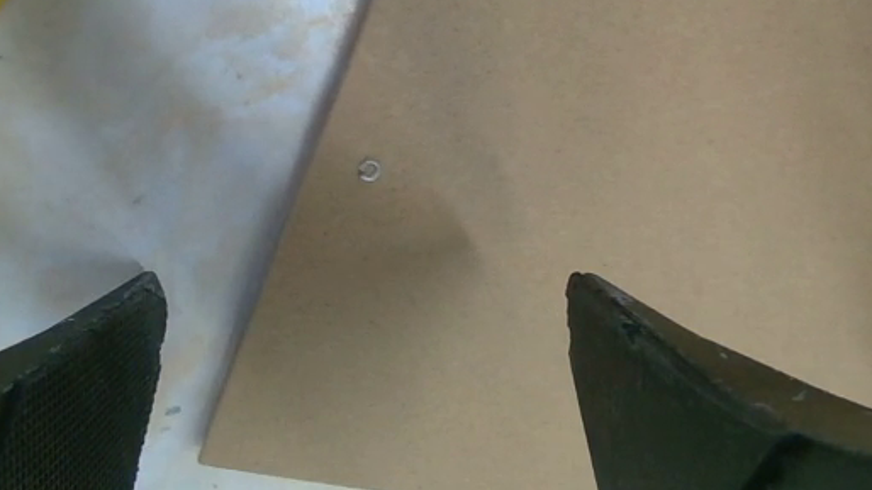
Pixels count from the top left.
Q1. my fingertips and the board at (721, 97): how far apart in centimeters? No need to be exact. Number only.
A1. 11

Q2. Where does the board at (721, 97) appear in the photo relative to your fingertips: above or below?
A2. above

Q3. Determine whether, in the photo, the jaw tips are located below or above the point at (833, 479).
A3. above

